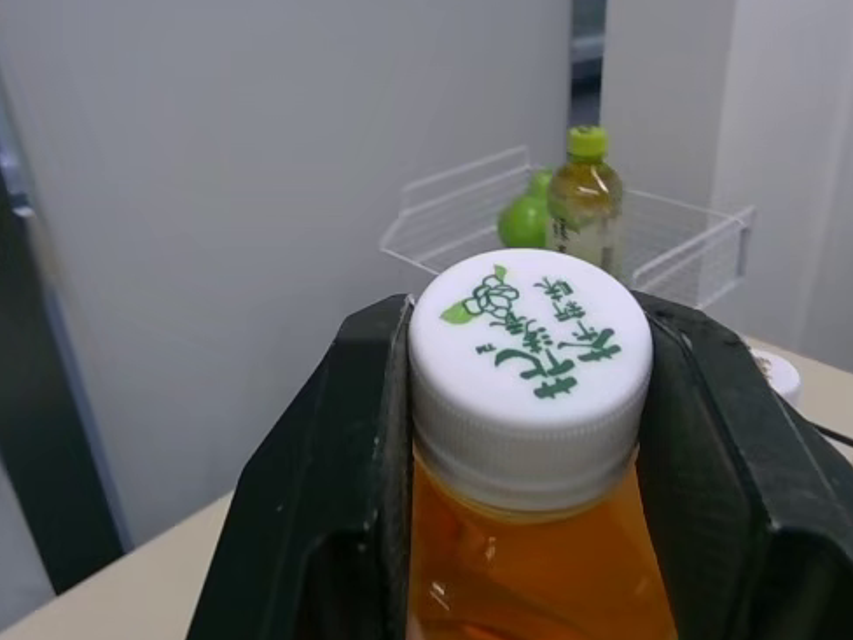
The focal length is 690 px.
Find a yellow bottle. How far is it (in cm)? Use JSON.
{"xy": [584, 189], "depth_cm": 53.7}
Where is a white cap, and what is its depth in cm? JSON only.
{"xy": [530, 347], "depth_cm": 8.4}
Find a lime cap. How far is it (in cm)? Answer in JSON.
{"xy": [588, 140], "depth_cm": 52.9}
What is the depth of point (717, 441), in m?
0.07
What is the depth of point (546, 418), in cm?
7.5
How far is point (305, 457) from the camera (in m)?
0.07
